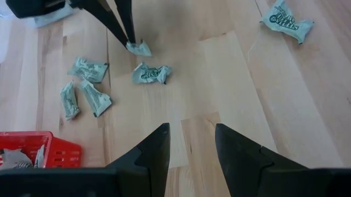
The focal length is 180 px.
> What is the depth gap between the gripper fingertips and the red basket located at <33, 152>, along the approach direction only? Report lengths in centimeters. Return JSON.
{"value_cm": 10.6}
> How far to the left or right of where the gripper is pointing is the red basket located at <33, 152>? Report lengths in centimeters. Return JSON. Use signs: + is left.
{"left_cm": 21.0}
